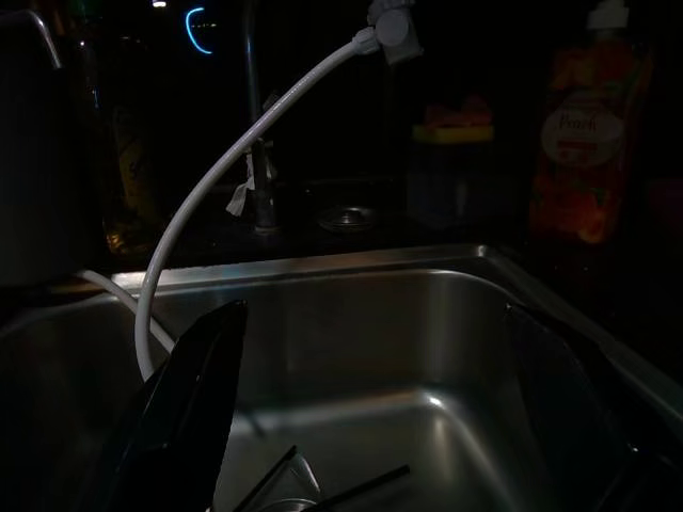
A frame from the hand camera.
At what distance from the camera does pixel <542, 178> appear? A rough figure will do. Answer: 18 inches.
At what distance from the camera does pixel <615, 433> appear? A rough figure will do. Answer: 3 inches.
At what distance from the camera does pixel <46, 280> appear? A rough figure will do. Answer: 17 inches.
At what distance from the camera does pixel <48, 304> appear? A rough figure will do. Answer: 17 inches.
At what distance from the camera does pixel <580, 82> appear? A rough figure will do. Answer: 17 inches.
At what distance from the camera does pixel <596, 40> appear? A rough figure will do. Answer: 16 inches.
